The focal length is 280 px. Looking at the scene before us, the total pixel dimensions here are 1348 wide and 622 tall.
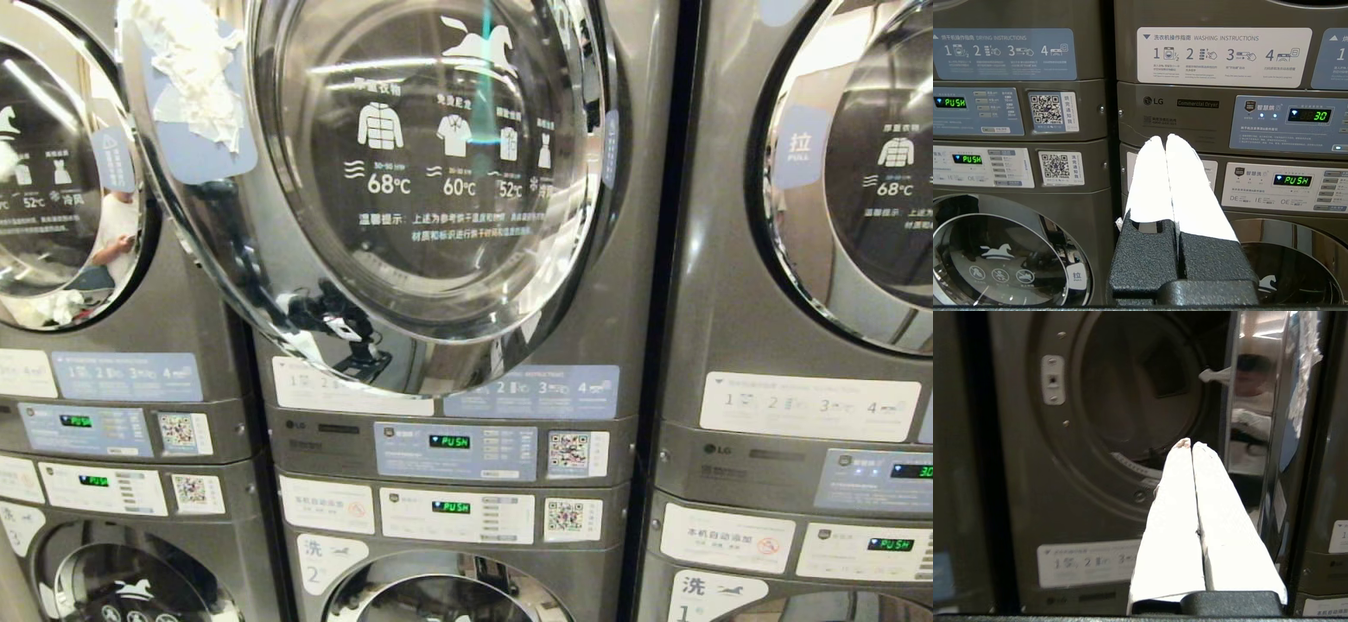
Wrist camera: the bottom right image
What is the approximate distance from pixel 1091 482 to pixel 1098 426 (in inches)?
4.31

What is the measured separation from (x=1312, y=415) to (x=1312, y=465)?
5.04 inches

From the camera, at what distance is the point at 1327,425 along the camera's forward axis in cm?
63.8

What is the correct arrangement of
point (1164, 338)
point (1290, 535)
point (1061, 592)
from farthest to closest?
point (1290, 535) > point (1061, 592) > point (1164, 338)

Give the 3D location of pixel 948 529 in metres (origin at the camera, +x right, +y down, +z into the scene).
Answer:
(-0.341, 0.112, 0.533)

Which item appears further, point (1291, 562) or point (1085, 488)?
point (1291, 562)

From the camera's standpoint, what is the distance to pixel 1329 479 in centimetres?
66.3

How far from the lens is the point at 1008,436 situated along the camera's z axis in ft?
1.683

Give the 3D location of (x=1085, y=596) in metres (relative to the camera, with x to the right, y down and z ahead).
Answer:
(-0.114, 0.275, 0.606)

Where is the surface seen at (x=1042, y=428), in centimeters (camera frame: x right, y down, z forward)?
(-17.1, -6.6, 51.9)

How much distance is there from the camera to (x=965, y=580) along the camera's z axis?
0.568m

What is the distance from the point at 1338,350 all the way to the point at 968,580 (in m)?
0.907

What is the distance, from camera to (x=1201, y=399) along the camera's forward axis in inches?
23.51

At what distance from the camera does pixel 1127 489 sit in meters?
0.586

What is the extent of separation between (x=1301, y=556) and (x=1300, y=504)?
0.153 metres

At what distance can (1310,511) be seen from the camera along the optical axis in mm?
702

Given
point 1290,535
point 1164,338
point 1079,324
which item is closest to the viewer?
point 1079,324

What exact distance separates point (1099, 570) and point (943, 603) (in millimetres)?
290

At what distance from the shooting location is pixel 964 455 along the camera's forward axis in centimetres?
52.2

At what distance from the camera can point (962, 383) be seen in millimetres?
497

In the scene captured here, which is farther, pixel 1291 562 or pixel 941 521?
pixel 1291 562

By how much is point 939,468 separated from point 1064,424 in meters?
0.216

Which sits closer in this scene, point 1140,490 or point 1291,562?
point 1140,490
